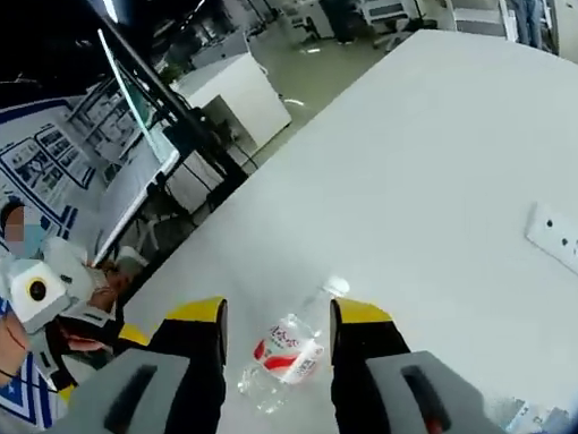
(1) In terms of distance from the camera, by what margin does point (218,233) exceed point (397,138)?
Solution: about 76 mm
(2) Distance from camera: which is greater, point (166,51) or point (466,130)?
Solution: point (166,51)
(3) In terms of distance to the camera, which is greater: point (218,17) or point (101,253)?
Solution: point (218,17)
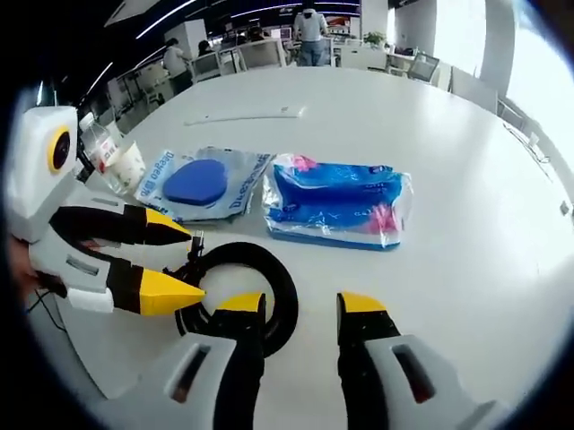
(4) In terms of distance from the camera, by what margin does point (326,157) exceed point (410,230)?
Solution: about 78 mm
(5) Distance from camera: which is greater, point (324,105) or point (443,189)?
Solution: point (324,105)
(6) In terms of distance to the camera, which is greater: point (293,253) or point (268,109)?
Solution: point (268,109)
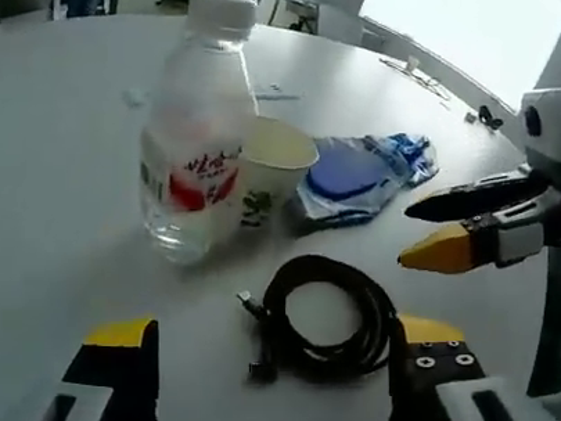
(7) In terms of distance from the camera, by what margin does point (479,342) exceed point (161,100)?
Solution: about 109 mm
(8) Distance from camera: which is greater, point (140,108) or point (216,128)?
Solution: point (140,108)
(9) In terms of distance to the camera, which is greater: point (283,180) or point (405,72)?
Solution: point (405,72)
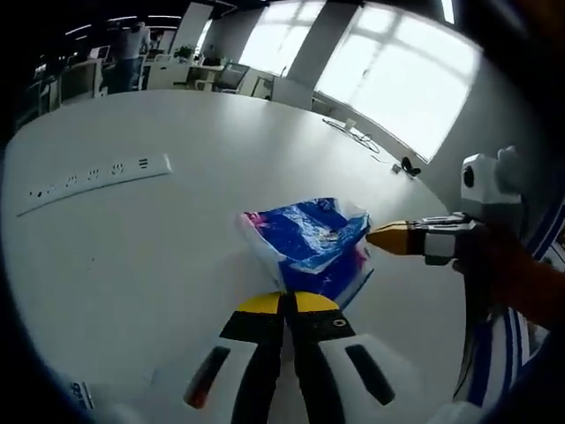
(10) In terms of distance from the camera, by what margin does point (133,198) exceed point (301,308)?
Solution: about 71 mm
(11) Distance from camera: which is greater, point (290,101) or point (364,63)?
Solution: point (364,63)
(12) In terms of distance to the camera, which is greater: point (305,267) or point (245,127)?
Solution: point (245,127)
